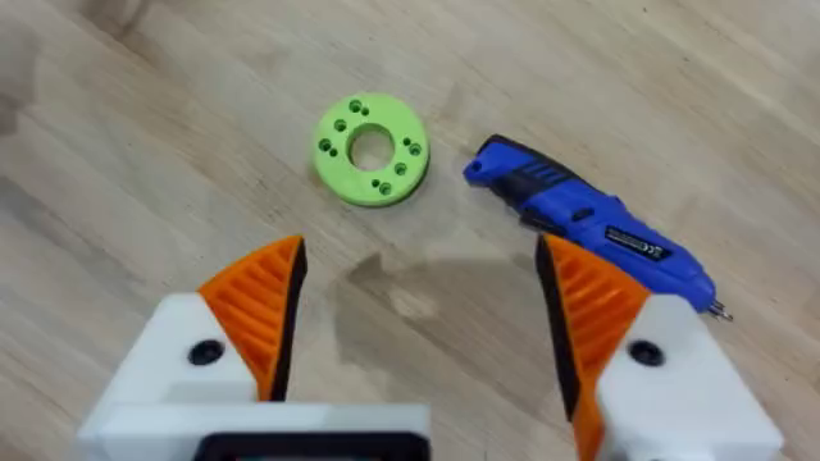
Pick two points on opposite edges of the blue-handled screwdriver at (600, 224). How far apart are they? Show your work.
Physical size ≈ 19.4 cm
Opposite edges: (475, 158), (713, 285)
Size in pixels = sqrt((713 - 475)^2 + (285 - 158)^2) = 270 px
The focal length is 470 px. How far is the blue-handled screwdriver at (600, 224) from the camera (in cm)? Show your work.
Distance = focal length * physical size / size in pixels = 470 * 19.4 / 270 = 33.8 cm
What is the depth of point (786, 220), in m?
0.383
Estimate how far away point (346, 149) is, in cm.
36.3
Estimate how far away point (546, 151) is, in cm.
38.4
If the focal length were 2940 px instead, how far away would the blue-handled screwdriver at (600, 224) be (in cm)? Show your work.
Distance = focal length * physical size / size in pixels = 2940 * 19.4 / 270 = 211.2 cm
